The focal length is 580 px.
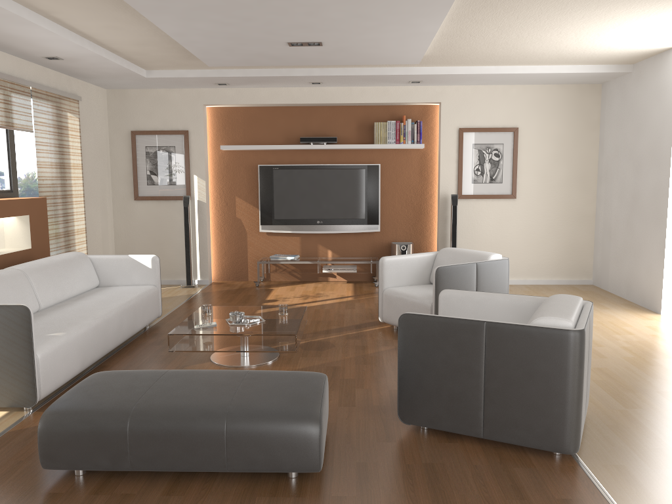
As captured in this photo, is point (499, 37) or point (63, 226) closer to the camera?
point (499, 37)

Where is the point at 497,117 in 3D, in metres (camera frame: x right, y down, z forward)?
(2.02, -1.69, 7.27)

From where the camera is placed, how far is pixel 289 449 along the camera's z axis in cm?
256

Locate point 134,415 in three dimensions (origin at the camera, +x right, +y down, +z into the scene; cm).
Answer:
(-90, 73, 260)

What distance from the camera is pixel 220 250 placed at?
784cm

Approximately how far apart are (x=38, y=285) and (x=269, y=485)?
2.88 metres

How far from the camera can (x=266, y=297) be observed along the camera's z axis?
6.77 m

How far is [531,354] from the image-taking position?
9.15ft

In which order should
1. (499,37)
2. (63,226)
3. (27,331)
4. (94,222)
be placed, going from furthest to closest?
(94,222)
(63,226)
(499,37)
(27,331)

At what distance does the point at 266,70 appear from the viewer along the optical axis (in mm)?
6510

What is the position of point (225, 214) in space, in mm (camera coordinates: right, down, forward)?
(-1479, -505, 7783)

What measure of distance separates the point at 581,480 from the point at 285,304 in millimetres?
2576

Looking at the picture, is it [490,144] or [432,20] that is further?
[490,144]

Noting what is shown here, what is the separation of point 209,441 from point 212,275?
546cm

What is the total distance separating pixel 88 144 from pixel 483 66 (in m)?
4.65

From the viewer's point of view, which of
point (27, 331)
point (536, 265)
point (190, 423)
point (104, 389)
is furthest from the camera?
point (536, 265)

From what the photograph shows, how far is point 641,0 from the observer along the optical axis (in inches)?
160

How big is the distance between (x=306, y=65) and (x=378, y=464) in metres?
4.30

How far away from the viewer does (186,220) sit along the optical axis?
24.0 ft

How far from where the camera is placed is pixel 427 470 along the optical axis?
8.96ft

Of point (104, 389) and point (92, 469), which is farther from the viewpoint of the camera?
point (104, 389)

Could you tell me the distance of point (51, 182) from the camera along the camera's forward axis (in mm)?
6009

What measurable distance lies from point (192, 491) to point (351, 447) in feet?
2.69
